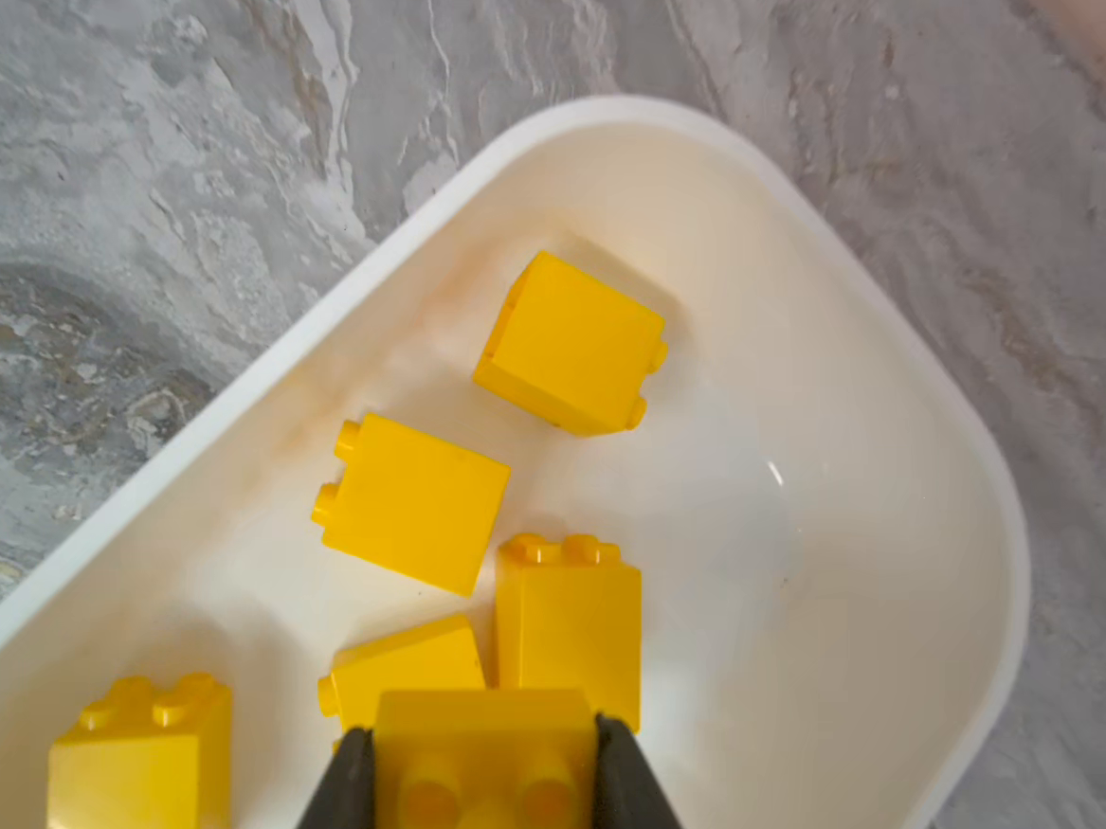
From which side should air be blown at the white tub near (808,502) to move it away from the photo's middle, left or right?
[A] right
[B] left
[B]

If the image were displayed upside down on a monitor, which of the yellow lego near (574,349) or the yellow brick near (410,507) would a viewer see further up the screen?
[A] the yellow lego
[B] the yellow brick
[B]

